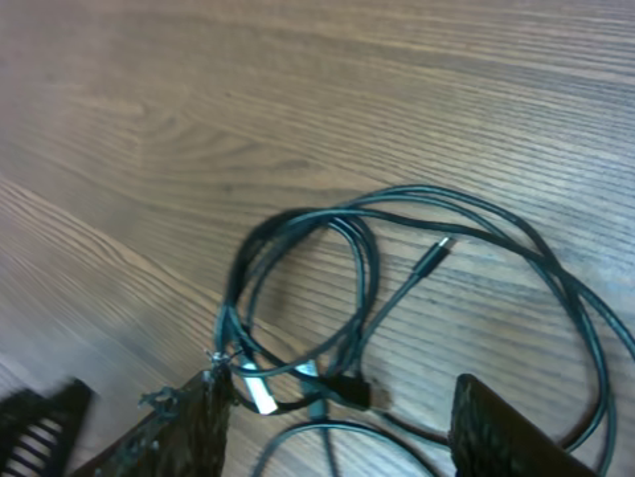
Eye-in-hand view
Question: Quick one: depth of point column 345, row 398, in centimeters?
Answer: approx. 27.0 cm

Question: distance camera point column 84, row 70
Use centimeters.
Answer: approx. 44.6 cm

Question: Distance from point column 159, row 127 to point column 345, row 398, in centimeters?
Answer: approx. 27.8 cm

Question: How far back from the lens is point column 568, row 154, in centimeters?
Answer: approx. 22.9 cm

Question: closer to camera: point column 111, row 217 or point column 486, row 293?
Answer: point column 486, row 293

